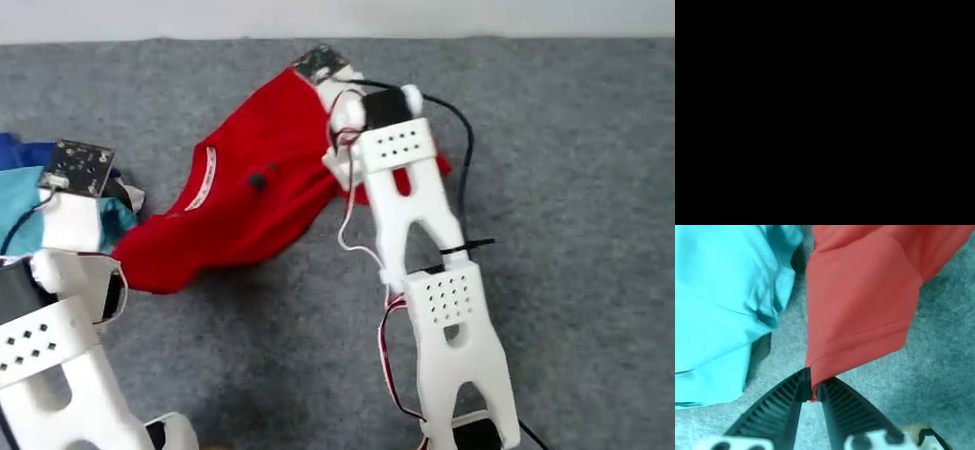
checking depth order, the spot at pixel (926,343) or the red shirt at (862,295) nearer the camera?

red shirt at (862,295)

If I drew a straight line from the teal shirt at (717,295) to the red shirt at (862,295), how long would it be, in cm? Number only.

11.1

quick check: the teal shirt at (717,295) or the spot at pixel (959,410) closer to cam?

teal shirt at (717,295)

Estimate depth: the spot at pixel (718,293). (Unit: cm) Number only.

16.4

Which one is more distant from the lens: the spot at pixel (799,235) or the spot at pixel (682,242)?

spot at pixel (799,235)

